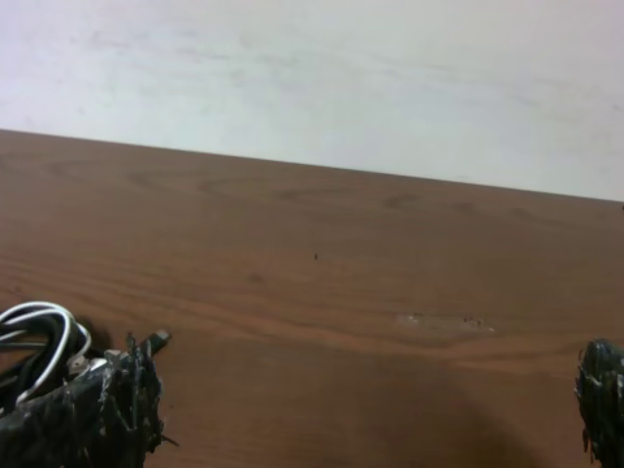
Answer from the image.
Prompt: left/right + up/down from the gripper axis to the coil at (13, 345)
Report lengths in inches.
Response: 9.4 in to the left / 4.7 in down

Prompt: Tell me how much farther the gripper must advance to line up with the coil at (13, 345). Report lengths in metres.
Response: 0.155 m

